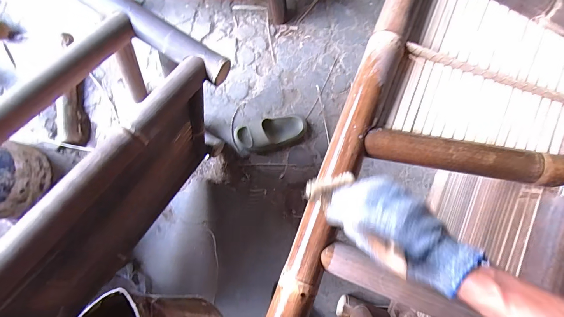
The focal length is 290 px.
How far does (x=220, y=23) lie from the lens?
106.9cm

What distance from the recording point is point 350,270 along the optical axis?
0.468 m

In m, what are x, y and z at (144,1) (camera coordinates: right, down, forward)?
(-0.511, -0.585, 1.095)

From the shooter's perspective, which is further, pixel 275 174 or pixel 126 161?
pixel 275 174

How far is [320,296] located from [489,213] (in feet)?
1.844

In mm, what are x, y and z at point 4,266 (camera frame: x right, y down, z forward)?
(-402, 156, 426)

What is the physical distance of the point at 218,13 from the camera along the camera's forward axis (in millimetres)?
1073

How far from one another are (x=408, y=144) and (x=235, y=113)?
67.6 centimetres

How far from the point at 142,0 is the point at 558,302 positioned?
1335mm

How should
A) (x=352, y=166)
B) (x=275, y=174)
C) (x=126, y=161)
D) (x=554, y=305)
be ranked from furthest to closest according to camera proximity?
(x=275, y=174), (x=126, y=161), (x=352, y=166), (x=554, y=305)

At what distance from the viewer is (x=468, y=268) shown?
0.302 metres

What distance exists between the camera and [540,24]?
19.83 inches

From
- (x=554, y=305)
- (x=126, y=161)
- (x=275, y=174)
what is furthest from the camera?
(x=275, y=174)

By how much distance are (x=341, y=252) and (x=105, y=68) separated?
1.078m

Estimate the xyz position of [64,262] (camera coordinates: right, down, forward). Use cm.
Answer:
(-41.7, 19.9, 56.4)

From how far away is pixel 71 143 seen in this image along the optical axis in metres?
1.053

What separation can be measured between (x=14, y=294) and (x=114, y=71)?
83.9cm

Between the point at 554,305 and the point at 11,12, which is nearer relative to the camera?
the point at 554,305

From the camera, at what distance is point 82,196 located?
0.487 metres

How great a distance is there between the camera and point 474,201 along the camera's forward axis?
708mm

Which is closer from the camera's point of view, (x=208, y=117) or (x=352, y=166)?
(x=352, y=166)

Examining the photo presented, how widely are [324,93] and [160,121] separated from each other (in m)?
0.607

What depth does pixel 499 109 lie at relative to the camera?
509 millimetres
